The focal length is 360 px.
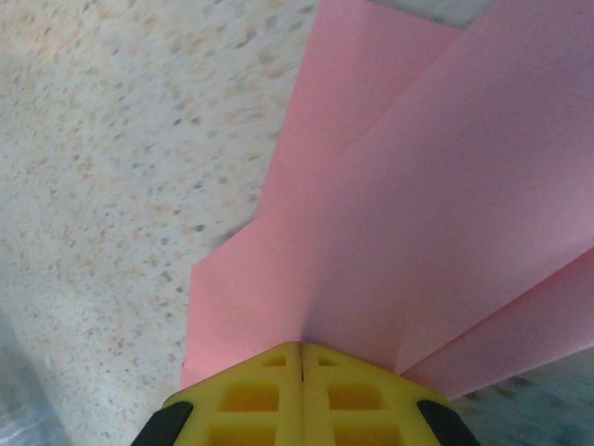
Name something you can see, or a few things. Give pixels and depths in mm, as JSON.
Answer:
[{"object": "paper plane", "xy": [418, 233], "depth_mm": 68}]

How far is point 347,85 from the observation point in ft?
0.24

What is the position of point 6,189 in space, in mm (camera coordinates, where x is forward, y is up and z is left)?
(213, 22, 173)

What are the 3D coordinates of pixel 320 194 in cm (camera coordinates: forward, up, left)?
(7.9, 0.7, -0.5)

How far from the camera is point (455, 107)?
61 mm

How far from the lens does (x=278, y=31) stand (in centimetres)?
8.1

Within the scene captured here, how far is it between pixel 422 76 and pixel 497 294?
0.130ft

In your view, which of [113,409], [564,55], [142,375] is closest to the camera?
[564,55]

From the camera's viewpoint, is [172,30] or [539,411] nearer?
[539,411]

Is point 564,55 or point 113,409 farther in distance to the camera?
point 113,409

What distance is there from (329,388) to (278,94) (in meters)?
0.06

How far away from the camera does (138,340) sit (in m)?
0.15

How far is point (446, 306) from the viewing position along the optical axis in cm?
6.7

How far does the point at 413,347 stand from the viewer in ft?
0.24

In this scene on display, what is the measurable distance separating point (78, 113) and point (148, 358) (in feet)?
0.34

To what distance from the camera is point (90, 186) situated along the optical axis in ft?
0.49

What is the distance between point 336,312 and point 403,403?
2.5 centimetres

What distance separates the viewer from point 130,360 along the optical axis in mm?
157
